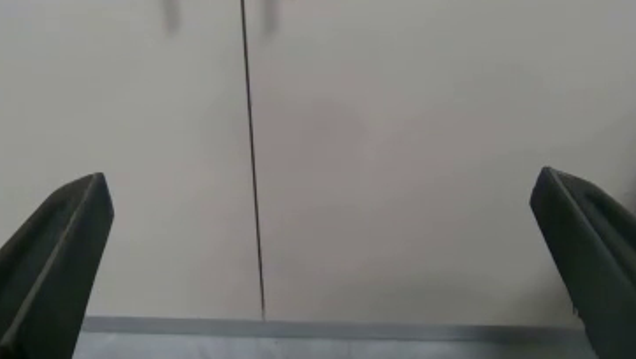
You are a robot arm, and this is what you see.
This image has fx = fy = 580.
- Tell me the distance from the camera to the spot at pixel [410, 294]. Roughly is fine.
- ~706 mm.
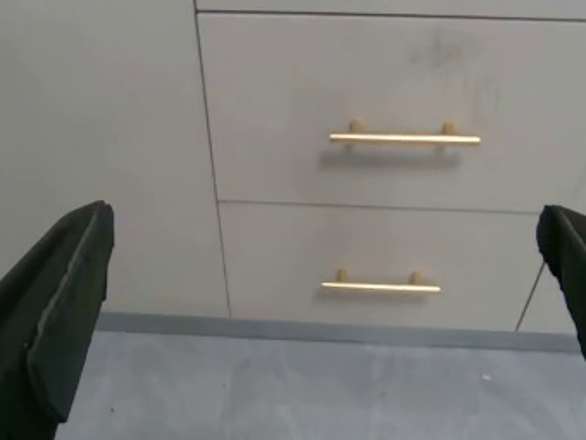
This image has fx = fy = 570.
- Tell me the distance from the camera to the spot at pixel [2, 152]. Roughly is fine.
- ~664 mm.
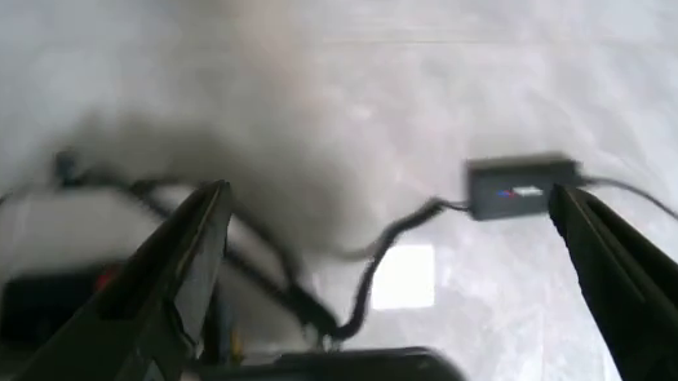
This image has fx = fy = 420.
- Tell me the distance from the camera to the spot at pixel [159, 169]. Roughly is fine.
- ~773 mm.
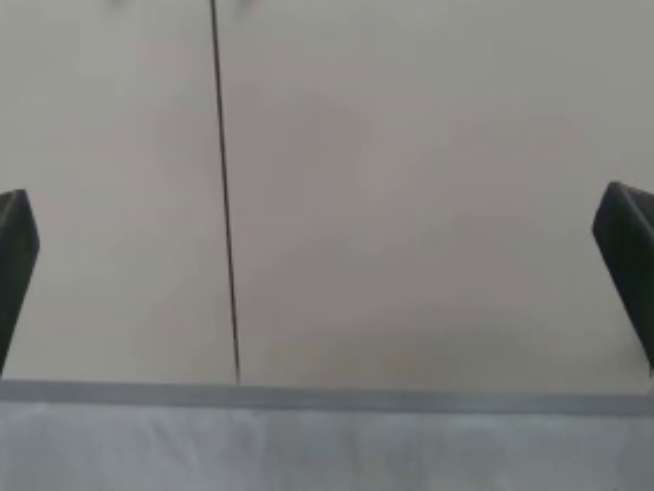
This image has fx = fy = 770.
- Tell me the distance from the camera to the spot at pixel [442, 424]. Roughly is fine.
- ~833 mm.
